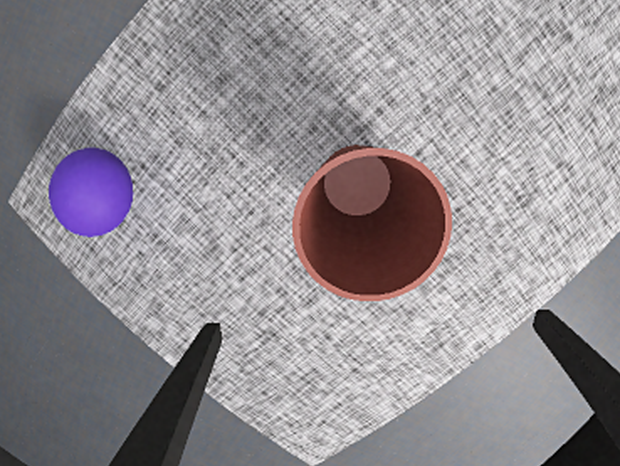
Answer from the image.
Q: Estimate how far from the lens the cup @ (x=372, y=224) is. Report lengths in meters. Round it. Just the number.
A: 0.24
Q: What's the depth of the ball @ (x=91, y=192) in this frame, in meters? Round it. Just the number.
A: 0.21
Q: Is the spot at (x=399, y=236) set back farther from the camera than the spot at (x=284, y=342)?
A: no
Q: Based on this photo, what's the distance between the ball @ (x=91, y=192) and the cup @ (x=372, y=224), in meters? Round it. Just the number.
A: 0.17
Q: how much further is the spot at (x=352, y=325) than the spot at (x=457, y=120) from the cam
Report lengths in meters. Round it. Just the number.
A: 0.05
